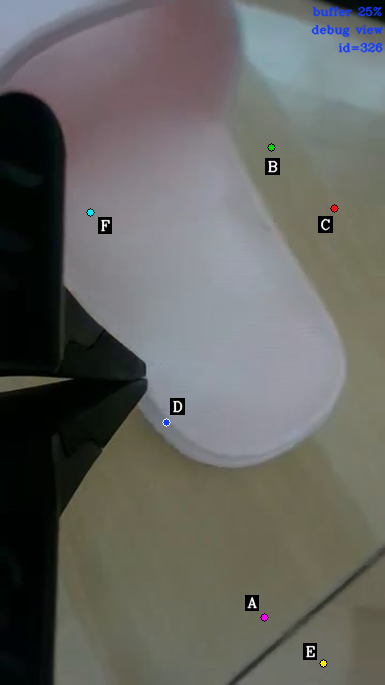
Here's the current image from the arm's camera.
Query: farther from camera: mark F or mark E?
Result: mark F
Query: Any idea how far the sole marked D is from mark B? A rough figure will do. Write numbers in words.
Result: twenty centimetres
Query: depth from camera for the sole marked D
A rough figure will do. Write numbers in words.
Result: fifteen centimetres
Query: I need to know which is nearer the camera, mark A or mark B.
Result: mark A
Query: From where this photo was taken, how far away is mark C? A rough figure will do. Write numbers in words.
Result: twenty-four centimetres
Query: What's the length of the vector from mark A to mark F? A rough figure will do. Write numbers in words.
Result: twenty centimetres
